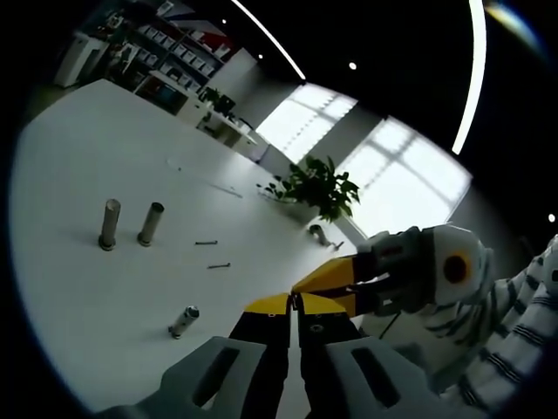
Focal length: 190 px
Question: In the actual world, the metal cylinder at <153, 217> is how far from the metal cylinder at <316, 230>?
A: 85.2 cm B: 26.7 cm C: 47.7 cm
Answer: A: 85.2 cm

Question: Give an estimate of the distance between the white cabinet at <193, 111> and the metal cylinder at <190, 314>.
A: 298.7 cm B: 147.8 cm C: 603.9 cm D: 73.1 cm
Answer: A: 298.7 cm

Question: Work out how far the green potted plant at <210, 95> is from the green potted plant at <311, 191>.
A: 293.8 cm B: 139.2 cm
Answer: A: 293.8 cm

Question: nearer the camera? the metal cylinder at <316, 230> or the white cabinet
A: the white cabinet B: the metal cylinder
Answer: B: the metal cylinder

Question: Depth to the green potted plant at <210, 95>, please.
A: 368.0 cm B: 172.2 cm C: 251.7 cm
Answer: C: 251.7 cm

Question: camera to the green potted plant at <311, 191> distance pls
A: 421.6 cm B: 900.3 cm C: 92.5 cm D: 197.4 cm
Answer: C: 92.5 cm

